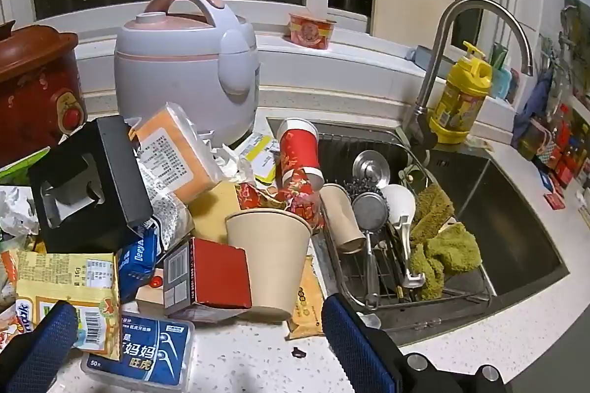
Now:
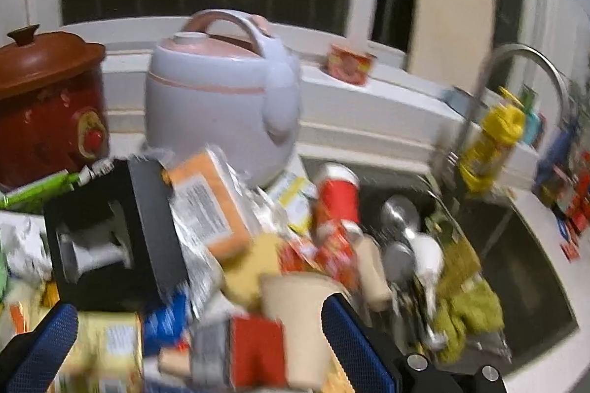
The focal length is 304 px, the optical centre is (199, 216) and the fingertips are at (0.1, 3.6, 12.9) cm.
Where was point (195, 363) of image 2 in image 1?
[167, 292]
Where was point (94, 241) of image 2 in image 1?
[74, 197]
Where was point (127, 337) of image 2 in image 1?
[104, 270]
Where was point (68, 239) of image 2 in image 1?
[51, 195]
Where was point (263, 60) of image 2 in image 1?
[215, 29]
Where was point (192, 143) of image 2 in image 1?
[155, 106]
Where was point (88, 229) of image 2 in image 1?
[67, 182]
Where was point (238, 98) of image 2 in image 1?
[194, 64]
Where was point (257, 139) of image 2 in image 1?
[216, 99]
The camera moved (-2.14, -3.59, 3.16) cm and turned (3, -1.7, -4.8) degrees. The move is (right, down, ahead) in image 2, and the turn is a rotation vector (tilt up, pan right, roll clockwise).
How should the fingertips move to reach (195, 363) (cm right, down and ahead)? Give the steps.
Match in image 1: (167, 292)
Lens distortion: too large to triangulate
Depth by eye ≈ 20.2 cm
Right of the camera ≈ -0.3 cm
Down from the camera ≈ 10.6 cm
Offset = (right, down, depth) − fingertips = (-0.3, 10.6, 20.2) − (0.1, 3.6, 12.9) = (-0.4, 7.0, 7.3) cm
If I closed now, would that point be between the fingertips? no
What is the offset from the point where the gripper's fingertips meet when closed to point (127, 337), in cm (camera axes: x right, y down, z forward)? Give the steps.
Match in image 1: (104, 270)
Lens distortion: too large to triangulate
Depth by eye ≈ 19.7 cm
Right of the camera ≈ -5.1 cm
Down from the camera ≈ 8.5 cm
Offset = (right, down, depth) − fingertips = (-5.1, 8.5, 19.7) − (0.1, 3.6, 12.9) = (-5.2, 4.9, 6.8) cm
If I closed now, would that point be between the fingertips? no
